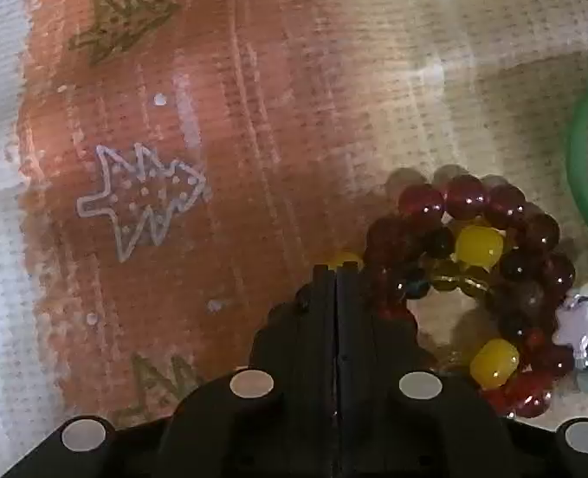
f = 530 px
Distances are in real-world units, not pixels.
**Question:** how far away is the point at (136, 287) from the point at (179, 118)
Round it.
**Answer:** 0.05 m

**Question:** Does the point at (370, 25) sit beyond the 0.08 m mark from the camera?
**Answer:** yep

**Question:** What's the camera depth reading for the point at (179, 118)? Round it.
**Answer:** 0.16 m

